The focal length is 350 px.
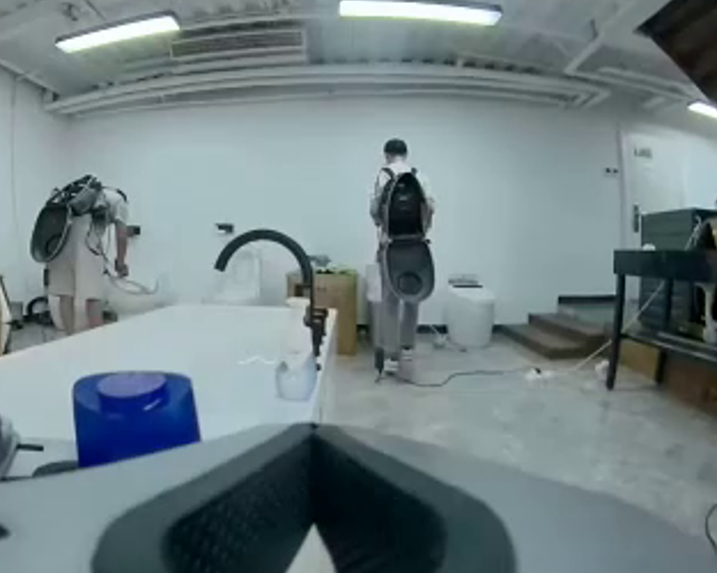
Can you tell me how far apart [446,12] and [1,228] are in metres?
4.23

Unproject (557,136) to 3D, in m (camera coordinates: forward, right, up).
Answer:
(3.214, 2.090, 1.507)

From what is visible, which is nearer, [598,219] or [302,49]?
[302,49]

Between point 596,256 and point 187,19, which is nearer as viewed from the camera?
point 187,19

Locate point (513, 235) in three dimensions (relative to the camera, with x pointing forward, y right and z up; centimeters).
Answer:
(331.9, 154.3, 48.3)

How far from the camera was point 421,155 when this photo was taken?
3.19 metres

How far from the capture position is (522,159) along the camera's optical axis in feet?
10.60

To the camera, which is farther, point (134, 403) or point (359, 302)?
point (359, 302)

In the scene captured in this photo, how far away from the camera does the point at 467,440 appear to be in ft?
4.94

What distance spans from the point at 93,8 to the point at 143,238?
7.196 feet

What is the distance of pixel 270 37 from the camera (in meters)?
2.37

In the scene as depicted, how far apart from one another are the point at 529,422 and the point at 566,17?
9.817ft

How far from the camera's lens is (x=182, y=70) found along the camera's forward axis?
256.8 cm

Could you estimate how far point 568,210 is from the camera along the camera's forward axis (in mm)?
3309

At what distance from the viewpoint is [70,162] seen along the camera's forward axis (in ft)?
9.95

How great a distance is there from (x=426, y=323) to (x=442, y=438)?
190.2cm

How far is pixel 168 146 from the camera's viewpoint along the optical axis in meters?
3.08

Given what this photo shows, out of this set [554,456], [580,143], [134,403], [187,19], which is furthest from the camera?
[580,143]

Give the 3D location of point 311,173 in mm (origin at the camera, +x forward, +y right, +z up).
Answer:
(3171, -439, 1068)

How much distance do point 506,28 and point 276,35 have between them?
6.363 ft

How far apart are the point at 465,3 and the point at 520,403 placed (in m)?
2.48

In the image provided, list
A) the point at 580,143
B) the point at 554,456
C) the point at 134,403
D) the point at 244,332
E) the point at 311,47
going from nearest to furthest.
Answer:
the point at 134,403 → the point at 244,332 → the point at 554,456 → the point at 311,47 → the point at 580,143

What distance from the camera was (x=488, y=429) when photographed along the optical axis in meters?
1.58
